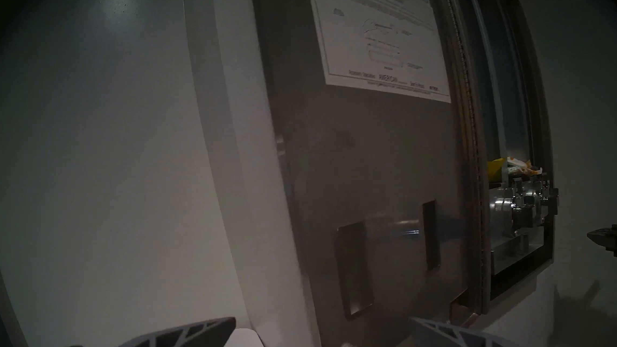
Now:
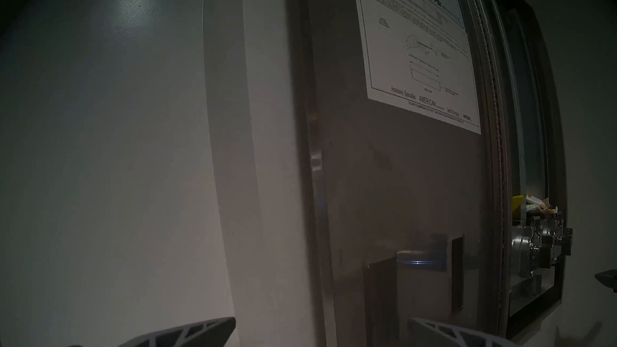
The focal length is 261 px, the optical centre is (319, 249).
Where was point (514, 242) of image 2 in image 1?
[495, 203]
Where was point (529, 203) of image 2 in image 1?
[511, 165]
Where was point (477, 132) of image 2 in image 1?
[447, 101]
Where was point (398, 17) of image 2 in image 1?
[354, 4]
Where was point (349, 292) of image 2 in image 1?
[322, 253]
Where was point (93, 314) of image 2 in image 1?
[112, 299]
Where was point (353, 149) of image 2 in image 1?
[315, 130]
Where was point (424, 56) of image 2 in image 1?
[383, 37]
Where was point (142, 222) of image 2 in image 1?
[148, 213]
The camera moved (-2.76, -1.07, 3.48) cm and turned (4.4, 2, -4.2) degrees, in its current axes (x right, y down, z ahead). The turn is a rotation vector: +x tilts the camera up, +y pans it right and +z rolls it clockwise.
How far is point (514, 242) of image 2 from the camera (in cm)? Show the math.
Same point in image 1: (495, 203)
Lens distortion: too large to triangulate
Depth ~ 37.5 cm
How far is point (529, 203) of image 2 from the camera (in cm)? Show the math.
Same point in image 1: (511, 165)
Lens distortion: too large to triangulate
Depth ~ 40.7 cm
